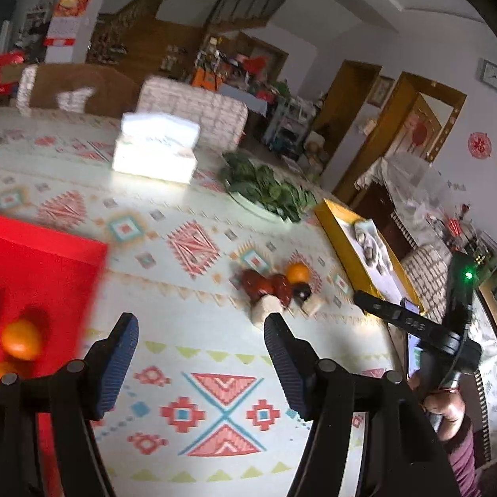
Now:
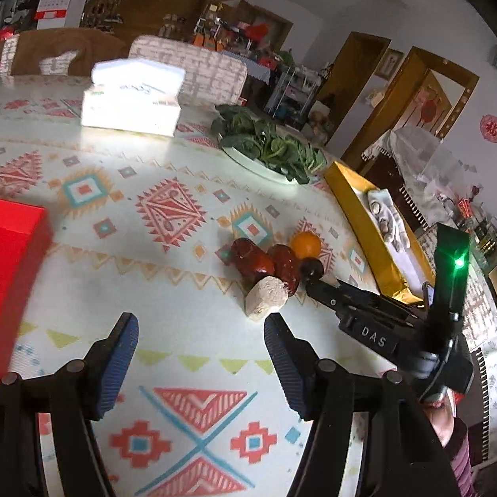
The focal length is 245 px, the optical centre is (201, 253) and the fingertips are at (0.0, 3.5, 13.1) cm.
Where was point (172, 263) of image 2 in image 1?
[198, 287]
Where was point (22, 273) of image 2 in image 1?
[94, 292]
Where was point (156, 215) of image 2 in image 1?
[183, 250]
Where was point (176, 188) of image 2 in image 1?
[196, 229]
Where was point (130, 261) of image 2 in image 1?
[168, 285]
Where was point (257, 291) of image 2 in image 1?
[260, 305]
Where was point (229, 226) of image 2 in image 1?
[237, 259]
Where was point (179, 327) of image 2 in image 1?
[206, 331]
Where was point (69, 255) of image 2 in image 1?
[121, 279]
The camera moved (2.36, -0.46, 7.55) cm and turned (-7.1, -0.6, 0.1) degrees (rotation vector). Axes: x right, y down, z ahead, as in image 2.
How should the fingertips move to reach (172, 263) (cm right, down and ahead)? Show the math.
Same point in image 1: (198, 287)
Lens distortion: small
With the camera's turn undone = (198, 287) rotated by (7.1, 0.6, -0.1) degrees = (201, 256)
Shift in x = 201 − 172 = 29 px
Pixels from centre = 201 − 201 = 0 px
Depth = (focal length × move right − pixels from centre × move ahead) ÷ shift = (245 × 2.36 − 0 × 7.55) ÷ 29 = (578.2 − 0) ÷ 29 = 578.2 ÷ 29 = 19.9 cm
Right of the camera = (x − centre x) × depth ÷ focal length = (172 − 201) × 19.9 ÷ 245 = -2.4 cm
Down from the camera = (y − centre y) × depth ÷ focal length = (263 − 253) × 19.9 ÷ 245 = 0.8 cm
Offset = (right, down, depth) − fingertips = (-2.4, 0.8, 19.9) − (0.0, 3.5, 13.1) = (-2.4, -2.7, 6.8) cm
Would closing now pinch that exact spot? no
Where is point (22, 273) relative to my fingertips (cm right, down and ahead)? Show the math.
Same point in image 1: (94, 292)
Lens distortion: too large to triangulate
Depth by eye ≈ 12.4 cm
Right of the camera ≈ -11.4 cm
Down from the camera ≈ 1.3 cm
Offset = (right, down, depth) − fingertips = (-11.4, 1.3, 12.4) − (0.0, 3.5, 13.1) = (-11.4, -2.2, -0.7) cm
Would closing now pinch that exact spot? no
